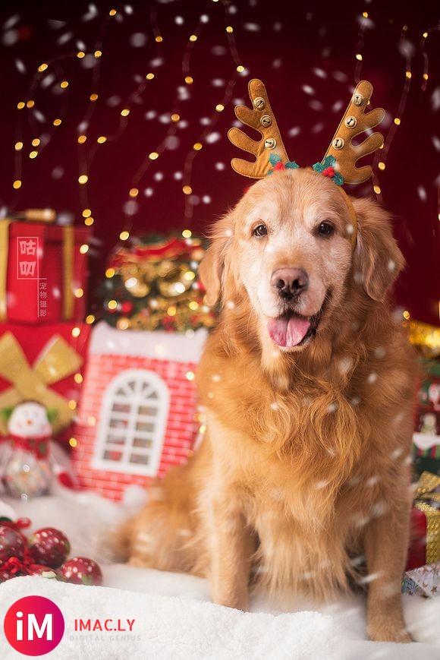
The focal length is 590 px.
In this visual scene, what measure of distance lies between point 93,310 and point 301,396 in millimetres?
881

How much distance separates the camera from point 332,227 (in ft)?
3.79

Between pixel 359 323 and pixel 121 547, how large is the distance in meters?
0.88

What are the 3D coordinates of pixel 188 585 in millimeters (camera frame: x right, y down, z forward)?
(-72, 583, 1352)

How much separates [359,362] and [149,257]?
2.67ft

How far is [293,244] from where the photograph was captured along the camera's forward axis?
3.65ft

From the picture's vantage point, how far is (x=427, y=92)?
145 cm

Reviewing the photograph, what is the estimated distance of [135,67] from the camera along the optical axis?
63.3 inches

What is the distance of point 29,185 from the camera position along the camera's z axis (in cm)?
170

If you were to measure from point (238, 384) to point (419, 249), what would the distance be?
0.62 meters

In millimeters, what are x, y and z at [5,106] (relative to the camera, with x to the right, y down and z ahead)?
(-590, -614, 1627)

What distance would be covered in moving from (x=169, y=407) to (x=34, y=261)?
58cm

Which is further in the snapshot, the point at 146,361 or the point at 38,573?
the point at 146,361

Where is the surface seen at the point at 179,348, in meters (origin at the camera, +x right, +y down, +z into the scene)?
(-0.12, 0.06, 1.80)

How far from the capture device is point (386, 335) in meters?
1.23

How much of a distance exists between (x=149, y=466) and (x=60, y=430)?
1.05ft

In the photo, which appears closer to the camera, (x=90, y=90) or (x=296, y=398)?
(x=296, y=398)

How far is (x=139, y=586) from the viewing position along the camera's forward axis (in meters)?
1.34

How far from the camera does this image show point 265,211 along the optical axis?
1.17 meters

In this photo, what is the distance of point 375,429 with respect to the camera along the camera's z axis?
1188 mm

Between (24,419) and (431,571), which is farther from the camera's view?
(24,419)
